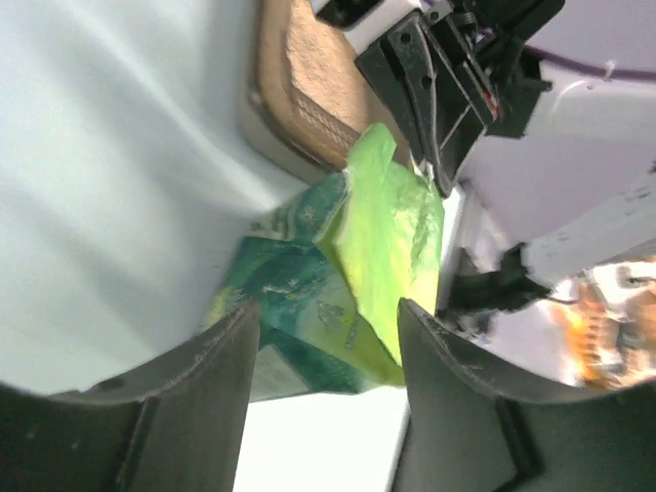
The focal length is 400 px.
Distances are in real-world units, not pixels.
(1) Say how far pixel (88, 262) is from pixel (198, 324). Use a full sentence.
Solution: As the crow flies, pixel (88, 262) to pixel (198, 324) is 98 millimeters.
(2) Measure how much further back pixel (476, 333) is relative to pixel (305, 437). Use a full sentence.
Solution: Pixel (476, 333) is farther from the camera than pixel (305, 437) by 297 millimeters.
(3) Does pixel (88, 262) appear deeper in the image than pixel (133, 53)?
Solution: No
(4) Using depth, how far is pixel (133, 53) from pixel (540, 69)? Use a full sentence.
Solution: From pixel (133, 53) to pixel (540, 69) it is 367 millimeters.
